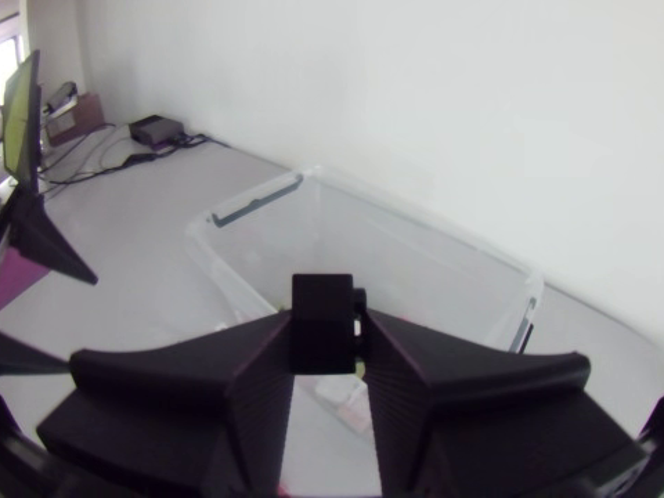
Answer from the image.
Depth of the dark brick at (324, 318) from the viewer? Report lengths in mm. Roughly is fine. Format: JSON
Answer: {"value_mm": 99}
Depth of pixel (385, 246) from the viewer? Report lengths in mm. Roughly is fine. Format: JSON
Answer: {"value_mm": 340}
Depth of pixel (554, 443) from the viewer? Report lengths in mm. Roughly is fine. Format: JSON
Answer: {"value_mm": 30}
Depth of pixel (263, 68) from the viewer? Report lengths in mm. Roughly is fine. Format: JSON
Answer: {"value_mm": 607}
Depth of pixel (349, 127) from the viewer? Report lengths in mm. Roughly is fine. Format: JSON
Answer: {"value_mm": 569}
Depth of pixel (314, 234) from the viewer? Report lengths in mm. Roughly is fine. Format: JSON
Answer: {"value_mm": 407}
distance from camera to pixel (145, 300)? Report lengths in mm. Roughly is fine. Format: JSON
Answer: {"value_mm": 413}
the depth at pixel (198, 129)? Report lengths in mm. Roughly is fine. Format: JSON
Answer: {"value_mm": 890}
